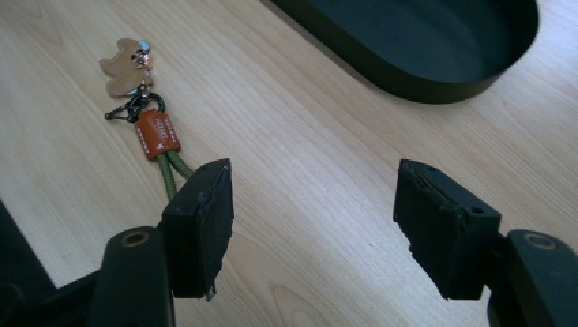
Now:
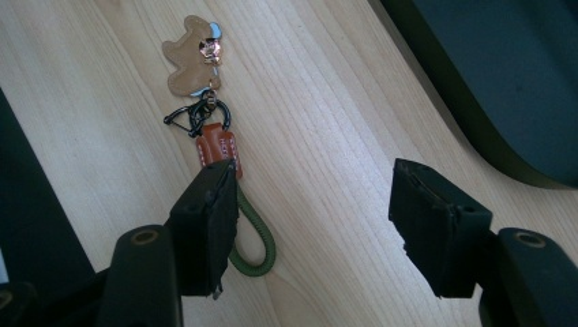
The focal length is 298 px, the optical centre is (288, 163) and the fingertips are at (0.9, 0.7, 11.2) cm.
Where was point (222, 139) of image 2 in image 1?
[157, 119]
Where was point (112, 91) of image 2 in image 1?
[57, 107]
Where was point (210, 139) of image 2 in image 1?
[147, 122]
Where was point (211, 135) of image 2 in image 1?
[148, 119]
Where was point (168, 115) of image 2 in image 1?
[108, 112]
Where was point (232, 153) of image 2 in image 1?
[169, 129]
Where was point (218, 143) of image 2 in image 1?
[154, 123]
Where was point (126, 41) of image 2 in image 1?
[68, 68]
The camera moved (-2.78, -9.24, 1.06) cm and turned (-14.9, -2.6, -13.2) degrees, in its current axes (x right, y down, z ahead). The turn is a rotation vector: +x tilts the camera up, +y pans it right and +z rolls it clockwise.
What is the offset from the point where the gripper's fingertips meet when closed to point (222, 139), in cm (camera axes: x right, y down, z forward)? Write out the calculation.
In image 1: (157, 119)
Lens distortion: small
Without the rotation = (157, 119) rotated by (14.9, 2.6, 13.2) degrees = (186, 7)
Shift in y = 7 - 139 = -132 px
Pixels from centre = 7 - 163 = -156 px
Depth = (focal length × move down - pixels from centre × move ahead) / shift = (298 × (-9.24) - (-156) × 1.06) / (-132) = (-2753.52 - (-165.36)) / (-132) = -2588.16 / (-132) = 19.6 cm
Right of the camera = (x - centre x) × depth / focal length = (222 - 288) × 19.6 / 298 = -4.3 cm
Down from the camera = (y - centre y) × depth / focal length = (139 - 163) × 19.6 / 298 = -1.6 cm
Offset = (right, down, depth) - fingertips = (-4.3, -1.6, 19.6) - (0.9, 0.7, 11.2) = (-5.2, -2.3, 8.4) cm
Between the fingers? no
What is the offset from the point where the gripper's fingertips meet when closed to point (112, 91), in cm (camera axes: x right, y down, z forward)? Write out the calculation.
In image 1: (57, 107)
Lens distortion: small
Without the rotation = (57, 107) rotated by (14.9, 2.6, 13.2) degrees = (83, -31)
Shift in y = -31 - 91 = -122 px
Pixels from centre = -31 - 163 = -194 px
Depth = (focal length × move down - pixels from centre × move ahead) / shift = (298 × (-9.24) - (-194) × 1.06) / (-122) = (-2753.52 - (-205.64)) / (-122) = -2547.88 / (-122) = 20.9 cm
Right of the camera = (x - centre x) × depth / focal length = (112 - 288) × 20.9 / 298 = -12.3 cm
Down from the camera = (y - centre y) × depth / focal length = (91 - 163) × 20.9 / 298 = -5.0 cm
Offset = (right, down, depth) - fingertips = (-12.3, -5.0, 20.9) - (0.9, 0.7, 11.2) = (-13.2, -5.7, 9.7) cm
Between the fingers? no
